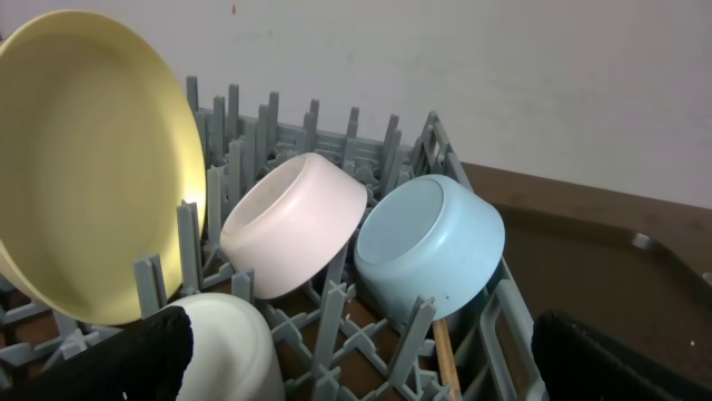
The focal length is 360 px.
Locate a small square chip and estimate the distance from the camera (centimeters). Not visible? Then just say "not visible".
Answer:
not visible
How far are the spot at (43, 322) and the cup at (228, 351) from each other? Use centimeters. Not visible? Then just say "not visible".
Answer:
19.1
